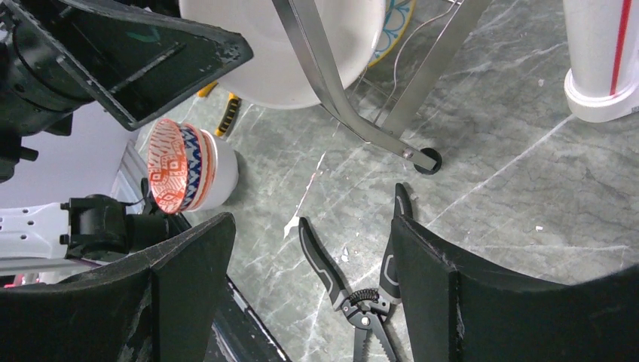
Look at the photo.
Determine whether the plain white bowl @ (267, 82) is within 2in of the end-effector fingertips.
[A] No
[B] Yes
[A]
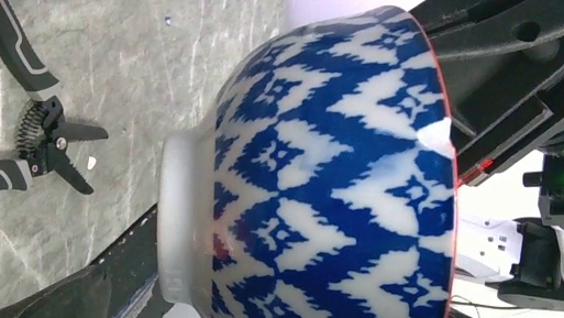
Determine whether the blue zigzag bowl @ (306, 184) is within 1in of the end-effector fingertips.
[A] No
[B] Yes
[A]
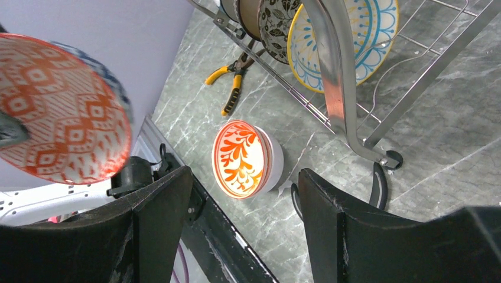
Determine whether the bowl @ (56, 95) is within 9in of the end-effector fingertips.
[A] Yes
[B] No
[A]
